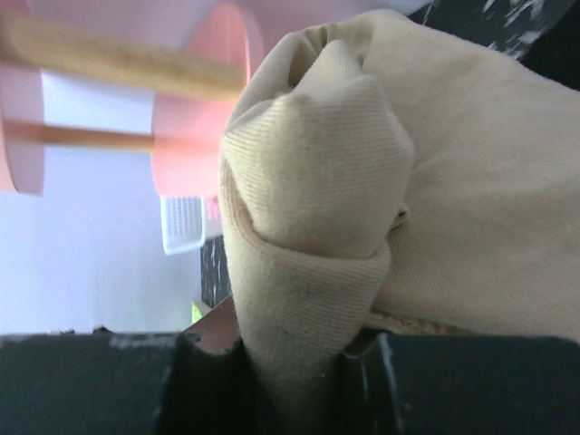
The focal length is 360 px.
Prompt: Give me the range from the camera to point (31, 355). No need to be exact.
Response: I'd say 3 cm.

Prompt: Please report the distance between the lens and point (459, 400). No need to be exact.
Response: Looks like 3 cm.

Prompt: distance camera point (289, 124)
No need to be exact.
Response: It's about 6 cm away.

